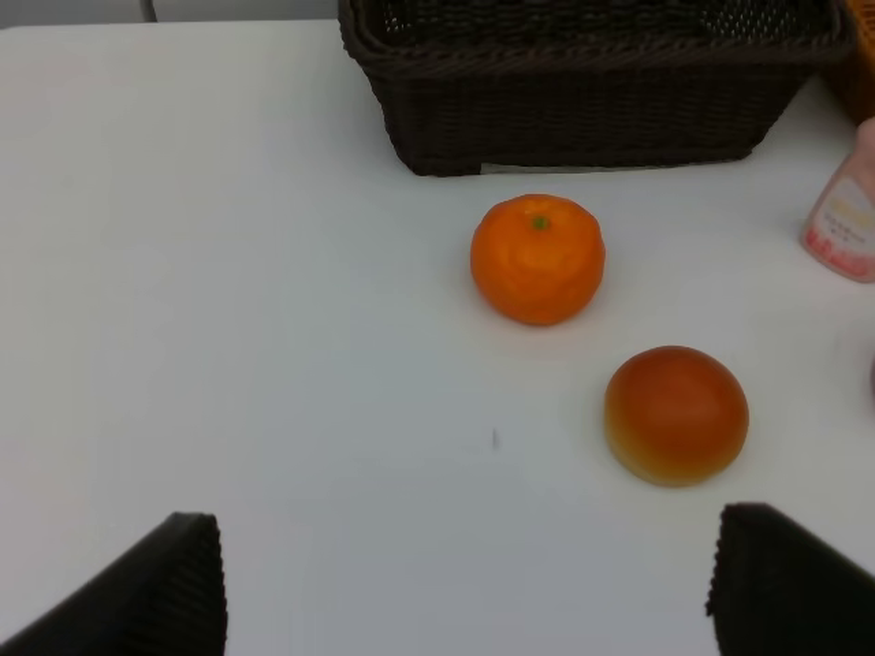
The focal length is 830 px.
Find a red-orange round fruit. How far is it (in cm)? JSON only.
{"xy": [678, 414], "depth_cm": 35.5}
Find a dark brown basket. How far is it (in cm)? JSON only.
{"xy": [587, 104], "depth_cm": 45.7}
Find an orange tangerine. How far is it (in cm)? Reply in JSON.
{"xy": [539, 258], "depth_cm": 41.1}
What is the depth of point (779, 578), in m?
0.10
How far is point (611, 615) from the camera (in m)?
0.34
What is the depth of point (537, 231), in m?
0.42
